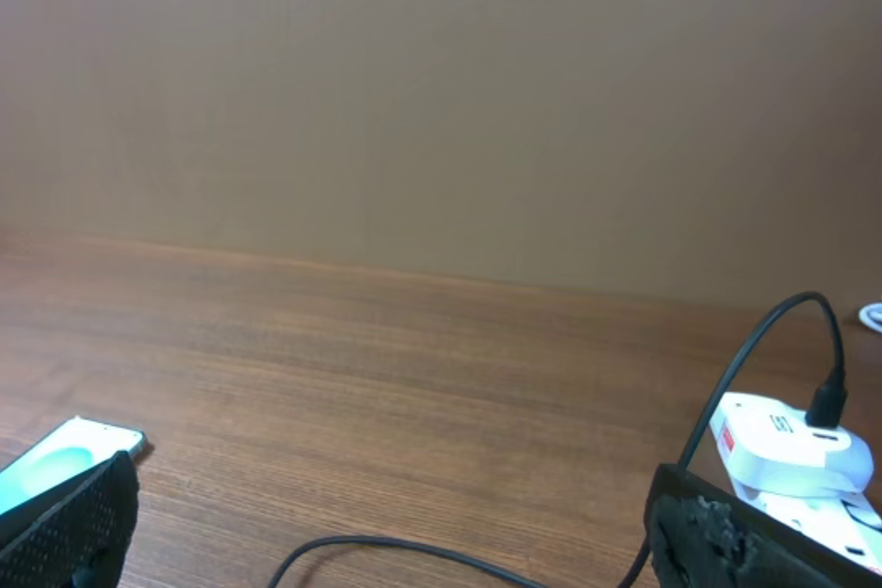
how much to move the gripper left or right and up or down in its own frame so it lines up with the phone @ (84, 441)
212 mm to the left; 170 mm down
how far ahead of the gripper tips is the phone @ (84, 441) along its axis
210 mm
